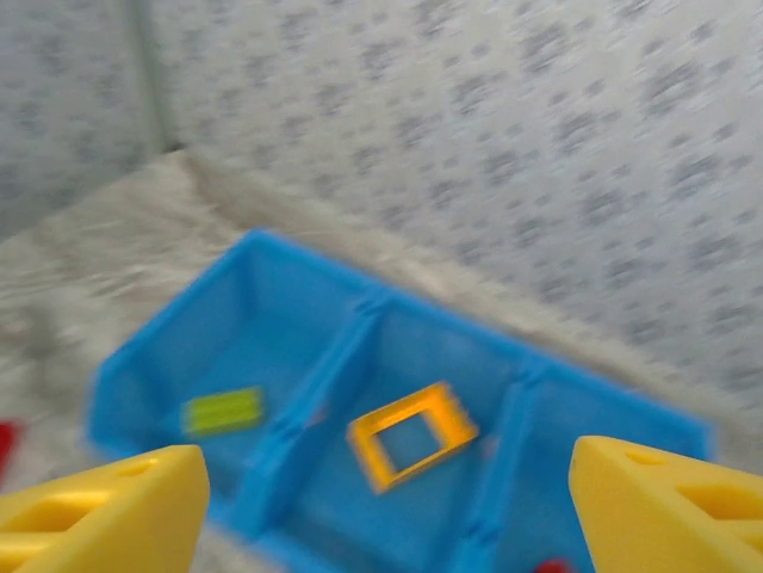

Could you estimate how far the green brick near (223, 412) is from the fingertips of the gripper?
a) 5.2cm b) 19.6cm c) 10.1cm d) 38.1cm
d) 38.1cm

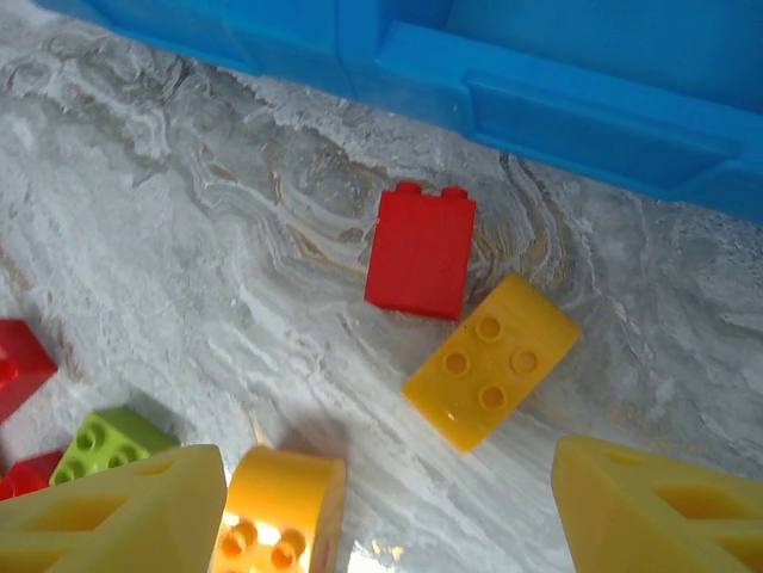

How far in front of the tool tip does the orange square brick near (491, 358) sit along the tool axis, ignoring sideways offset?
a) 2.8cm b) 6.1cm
b) 6.1cm

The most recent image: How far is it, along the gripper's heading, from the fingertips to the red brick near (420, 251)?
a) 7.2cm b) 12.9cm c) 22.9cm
a) 7.2cm

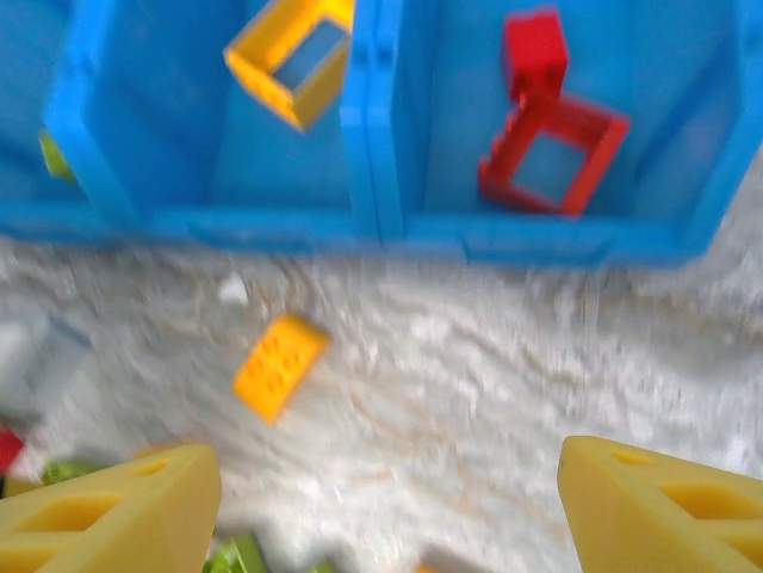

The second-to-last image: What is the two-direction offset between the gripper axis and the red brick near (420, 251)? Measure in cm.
Right: 1.1cm and up: 1.8cm.

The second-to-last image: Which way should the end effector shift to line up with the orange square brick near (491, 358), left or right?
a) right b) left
a) right

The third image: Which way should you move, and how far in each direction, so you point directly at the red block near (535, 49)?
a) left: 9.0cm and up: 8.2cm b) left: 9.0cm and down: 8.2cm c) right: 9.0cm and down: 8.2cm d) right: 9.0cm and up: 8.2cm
d) right: 9.0cm and up: 8.2cm

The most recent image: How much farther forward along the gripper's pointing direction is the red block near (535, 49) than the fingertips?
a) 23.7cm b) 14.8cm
a) 23.7cm

